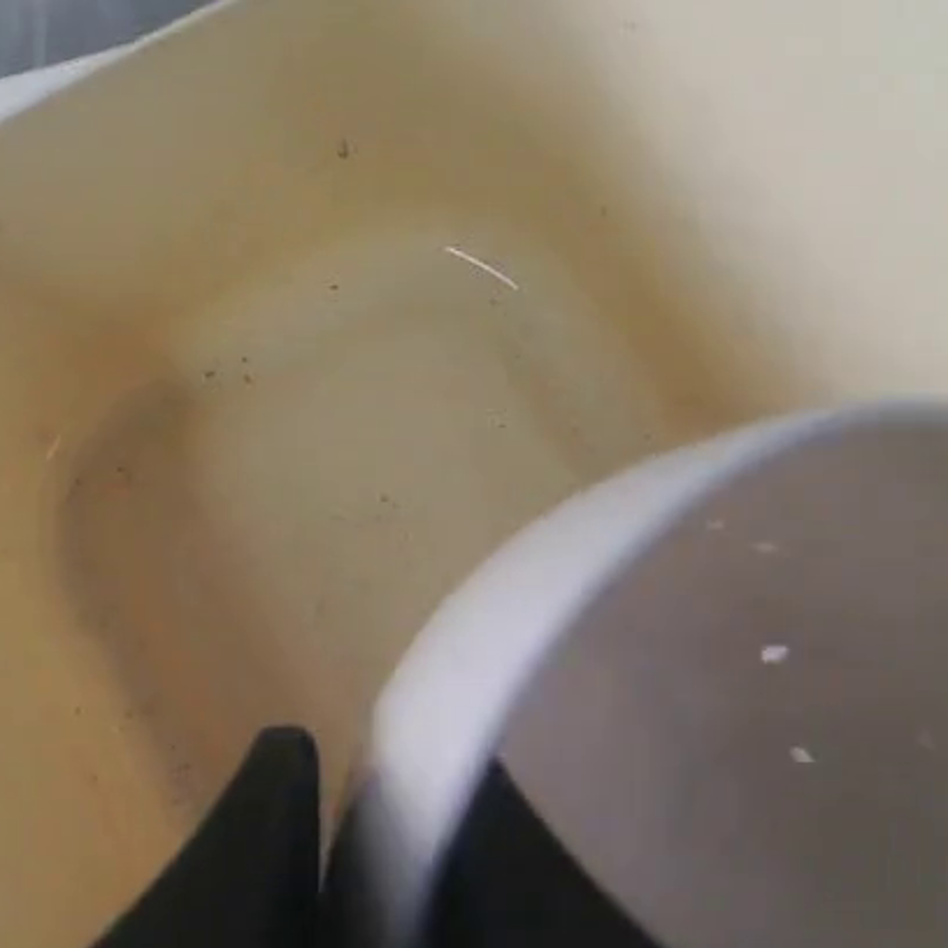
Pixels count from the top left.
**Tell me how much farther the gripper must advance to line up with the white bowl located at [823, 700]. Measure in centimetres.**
4.2 cm

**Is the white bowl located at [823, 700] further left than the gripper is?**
No

